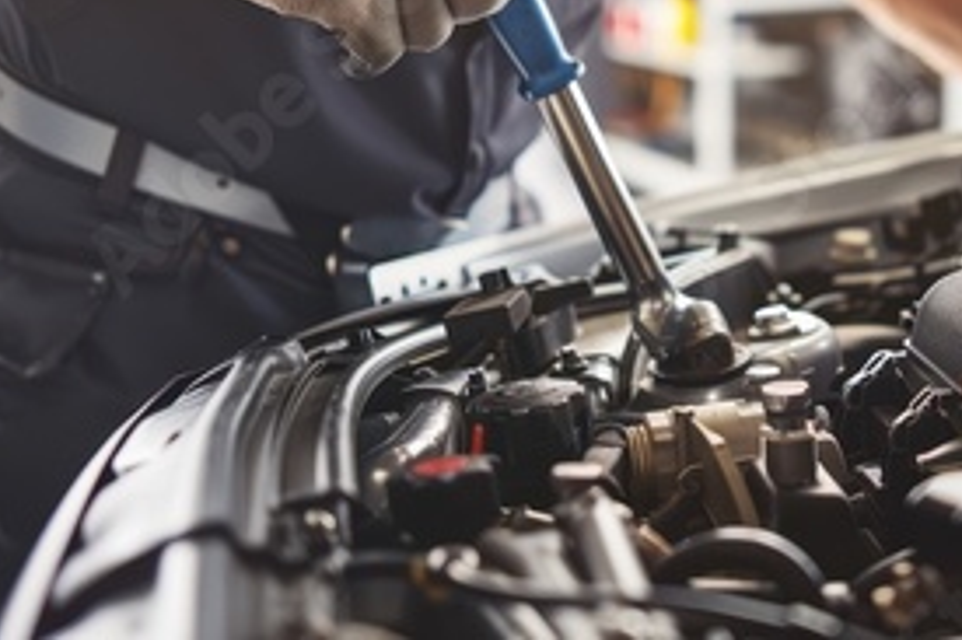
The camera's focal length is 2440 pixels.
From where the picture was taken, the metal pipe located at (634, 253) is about 43.8 inches away.
